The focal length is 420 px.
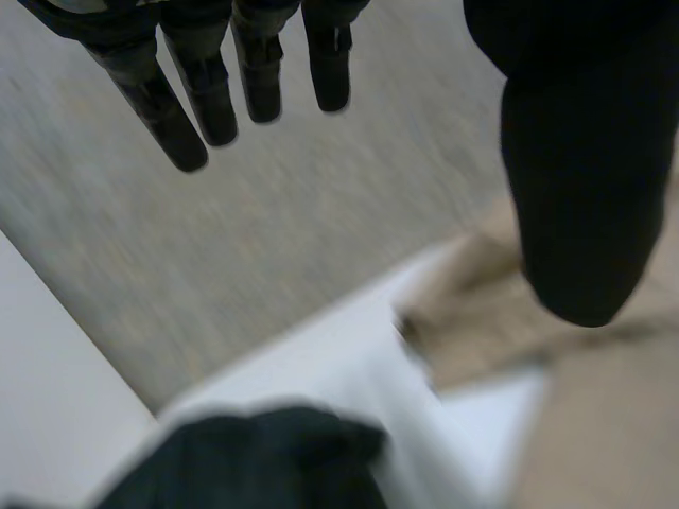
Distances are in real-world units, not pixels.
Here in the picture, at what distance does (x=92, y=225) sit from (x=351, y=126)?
0.381 meters

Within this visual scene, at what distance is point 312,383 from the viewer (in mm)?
477

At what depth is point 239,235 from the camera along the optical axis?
599 millimetres

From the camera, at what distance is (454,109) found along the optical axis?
24.20 inches

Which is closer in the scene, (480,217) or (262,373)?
(262,373)

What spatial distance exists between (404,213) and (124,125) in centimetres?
40.6

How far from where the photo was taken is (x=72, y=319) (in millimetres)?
573

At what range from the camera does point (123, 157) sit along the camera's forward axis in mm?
548

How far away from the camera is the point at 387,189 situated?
2.046 ft

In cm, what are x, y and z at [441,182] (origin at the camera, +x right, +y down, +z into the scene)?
(15.5, -11.5, 63.6)

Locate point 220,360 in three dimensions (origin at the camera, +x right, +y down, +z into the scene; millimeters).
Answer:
(-183, 155, 632)

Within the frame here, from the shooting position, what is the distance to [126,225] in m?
0.567

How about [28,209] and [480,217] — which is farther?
[480,217]

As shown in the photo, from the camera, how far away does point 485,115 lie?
0.625m

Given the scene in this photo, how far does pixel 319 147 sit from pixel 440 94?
195 mm

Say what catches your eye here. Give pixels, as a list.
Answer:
- shorts [595, 425]

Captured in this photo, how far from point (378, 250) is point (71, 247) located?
1.411 ft
